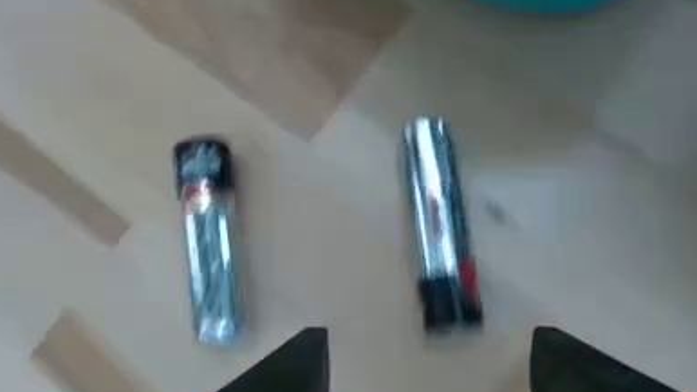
Cropping away the half of the image without the silvery battery located at (203, 158), which half would be kept, right or left? Answer: left
Which object has less sideways clearance from the picture's right border, the silvery battery located at (203, 158) or the silver-and-black battery located at (446, 280)? Answer: the silver-and-black battery
